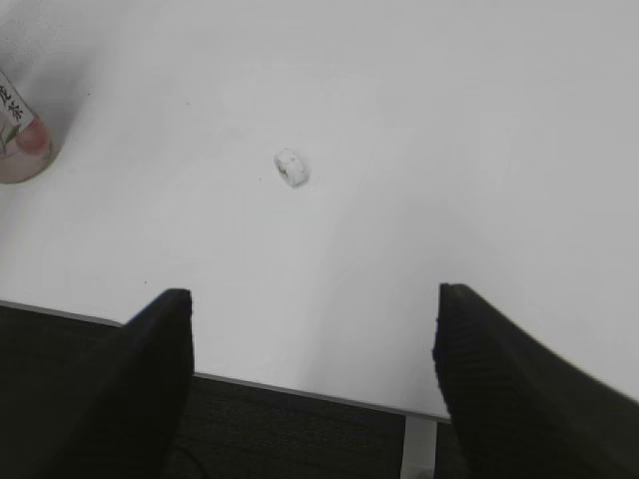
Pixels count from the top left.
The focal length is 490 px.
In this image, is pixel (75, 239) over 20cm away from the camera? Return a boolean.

true

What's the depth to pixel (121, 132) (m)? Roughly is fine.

0.40m

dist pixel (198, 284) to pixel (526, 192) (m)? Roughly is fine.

0.25m

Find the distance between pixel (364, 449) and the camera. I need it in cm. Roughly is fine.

98cm

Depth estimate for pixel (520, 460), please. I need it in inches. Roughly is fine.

3in

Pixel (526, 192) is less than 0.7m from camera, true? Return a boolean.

true

